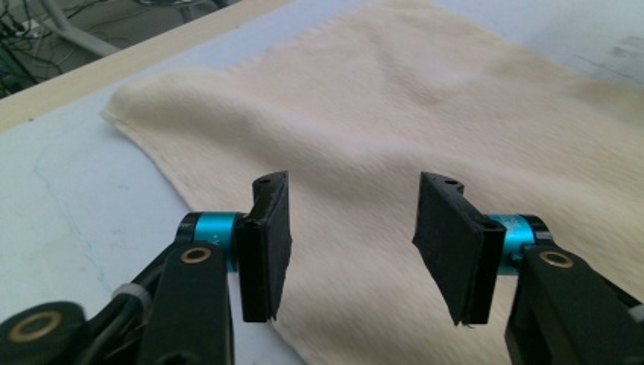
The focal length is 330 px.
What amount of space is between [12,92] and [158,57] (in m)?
1.328

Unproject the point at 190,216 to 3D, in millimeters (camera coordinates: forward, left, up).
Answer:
(84, 34, -9)

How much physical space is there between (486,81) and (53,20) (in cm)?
182.9

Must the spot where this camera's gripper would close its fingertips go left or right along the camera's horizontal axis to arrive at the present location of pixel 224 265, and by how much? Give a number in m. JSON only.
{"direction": "left", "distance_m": 0.029}

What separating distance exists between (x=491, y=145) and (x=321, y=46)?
181 mm

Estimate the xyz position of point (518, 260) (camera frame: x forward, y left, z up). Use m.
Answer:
(0.077, -0.046, -0.018)

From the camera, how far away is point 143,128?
0.256 metres

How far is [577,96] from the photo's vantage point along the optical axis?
0.276 meters

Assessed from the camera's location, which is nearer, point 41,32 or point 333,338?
point 333,338

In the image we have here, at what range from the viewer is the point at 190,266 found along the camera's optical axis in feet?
0.213

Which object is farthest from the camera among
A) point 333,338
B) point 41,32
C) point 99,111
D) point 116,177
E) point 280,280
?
point 41,32

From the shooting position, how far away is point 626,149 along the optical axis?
0.774ft

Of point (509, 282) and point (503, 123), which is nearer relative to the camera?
point (509, 282)

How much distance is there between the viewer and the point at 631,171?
22.4 centimetres

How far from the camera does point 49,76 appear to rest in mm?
1286

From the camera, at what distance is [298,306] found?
0.579 ft

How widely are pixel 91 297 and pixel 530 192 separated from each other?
0.889ft

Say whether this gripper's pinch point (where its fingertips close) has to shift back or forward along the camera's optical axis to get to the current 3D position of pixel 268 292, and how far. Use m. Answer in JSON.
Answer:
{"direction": "back", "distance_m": 0.035}

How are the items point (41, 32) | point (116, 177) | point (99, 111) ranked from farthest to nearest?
point (41, 32), point (99, 111), point (116, 177)

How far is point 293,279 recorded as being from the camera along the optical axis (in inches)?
7.30

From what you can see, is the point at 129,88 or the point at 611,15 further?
the point at 611,15

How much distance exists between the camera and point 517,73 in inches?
11.58

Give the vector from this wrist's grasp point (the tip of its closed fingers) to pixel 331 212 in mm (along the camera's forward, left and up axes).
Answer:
(97, 3, -11)

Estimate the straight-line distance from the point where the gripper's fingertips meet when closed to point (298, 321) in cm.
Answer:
9.0

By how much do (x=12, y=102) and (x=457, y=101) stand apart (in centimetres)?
37.7

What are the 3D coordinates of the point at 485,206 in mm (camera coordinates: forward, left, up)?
(207, -103, -15)

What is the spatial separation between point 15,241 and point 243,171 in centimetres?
14.3
